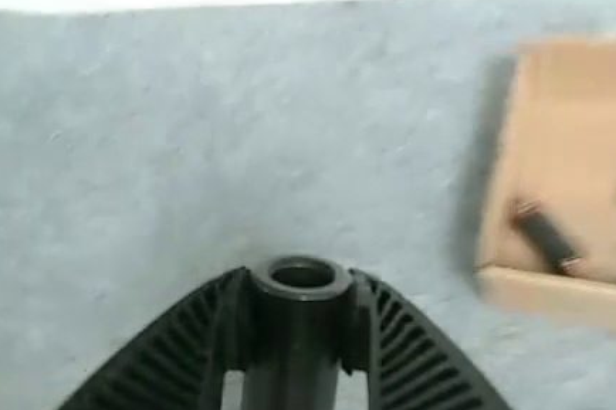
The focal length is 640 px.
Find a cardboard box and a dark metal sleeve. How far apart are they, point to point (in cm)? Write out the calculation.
Cardboard box: pixel (608, 114), depth ≈ 38.8 cm
Dark metal sleeve: pixel (300, 295), depth ≈ 11.3 cm
Gap across the image ≈ 18.1 cm
Depth gap = 38.8 − 11.3 = 27.5 cm
Distance = √(gap across the image² + depth gap²) = √(18.1² + 27.5²) = 32.9 cm
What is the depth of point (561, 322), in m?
0.33
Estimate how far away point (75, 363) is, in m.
0.43
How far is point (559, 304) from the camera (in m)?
0.31
